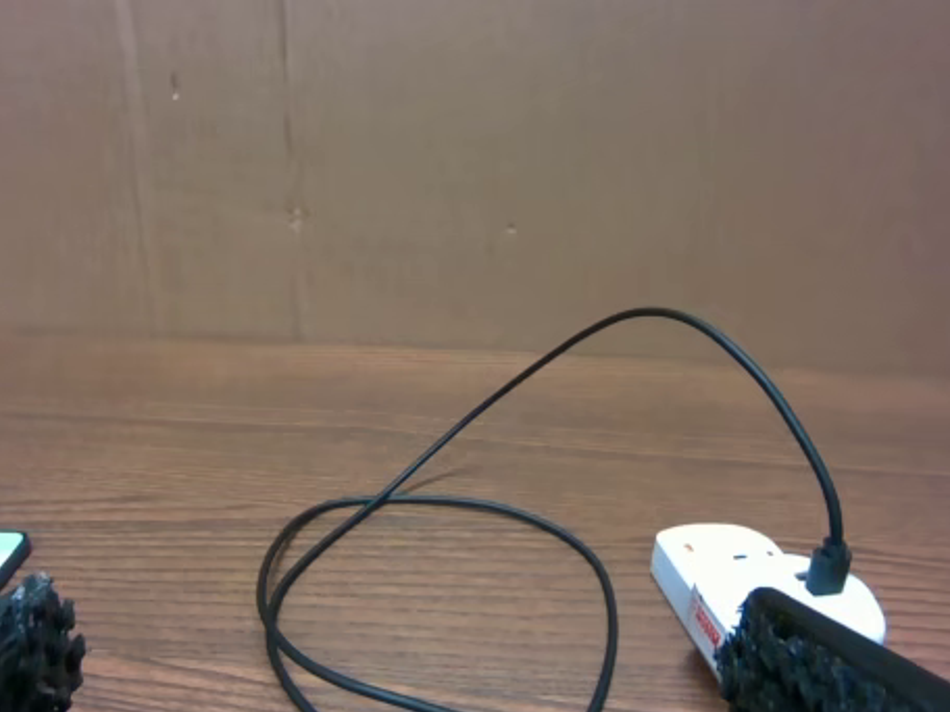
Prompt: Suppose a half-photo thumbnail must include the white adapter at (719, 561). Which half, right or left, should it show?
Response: right

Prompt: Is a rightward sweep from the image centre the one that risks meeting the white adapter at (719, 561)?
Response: yes

